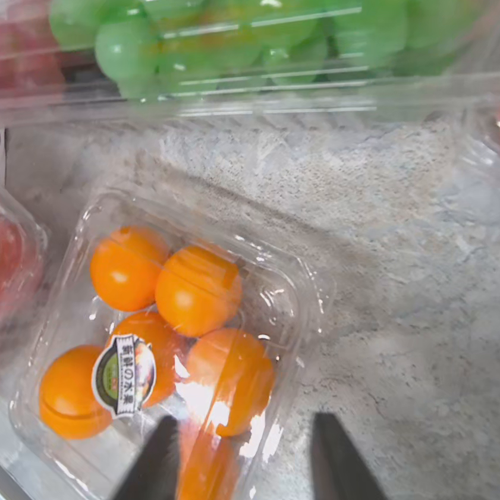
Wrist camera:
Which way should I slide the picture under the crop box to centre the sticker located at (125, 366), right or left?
Right
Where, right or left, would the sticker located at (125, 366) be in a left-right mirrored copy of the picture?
Right
